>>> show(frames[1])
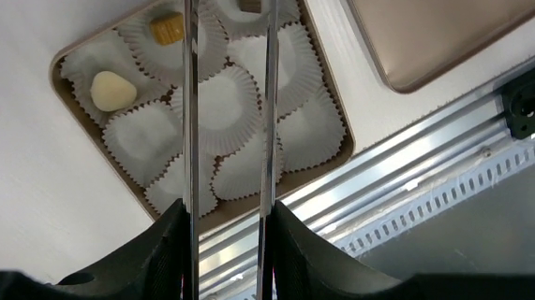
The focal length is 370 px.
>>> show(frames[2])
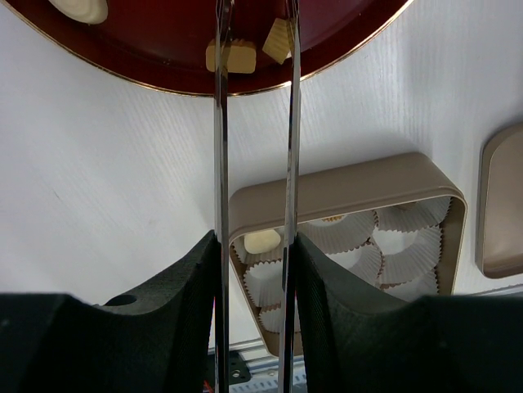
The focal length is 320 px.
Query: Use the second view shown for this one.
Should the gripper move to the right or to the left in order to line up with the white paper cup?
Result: right
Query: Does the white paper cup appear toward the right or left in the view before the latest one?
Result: left
